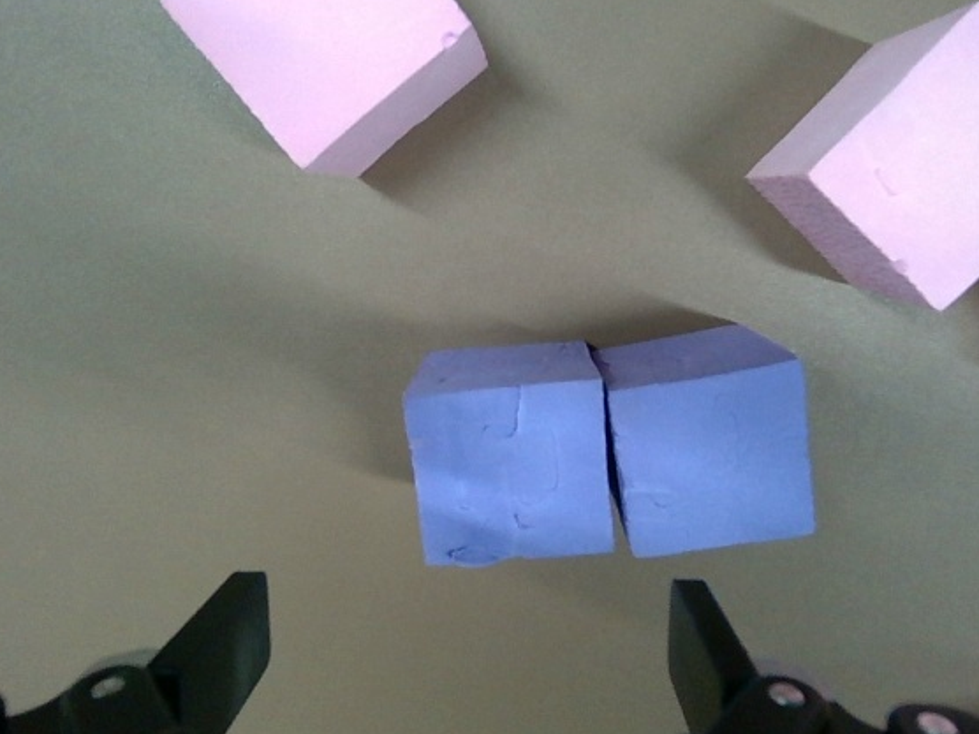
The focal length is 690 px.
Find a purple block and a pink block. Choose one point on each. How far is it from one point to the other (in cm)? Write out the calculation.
Purple block: at (708, 409), depth ≈ 21.0 cm
Pink block: at (328, 25), depth ≈ 18.6 cm
Offset in the image plane ≈ 15.4 cm
Depth offset = 21.0 − 18.6 = 2.4 cm
Straight-line distance = √(offset in the image plane² + depth offset²) = √(15.4² + 2.4²) = 15.6 cm
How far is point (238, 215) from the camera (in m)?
0.258
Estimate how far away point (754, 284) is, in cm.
26.0
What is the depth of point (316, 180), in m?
0.255
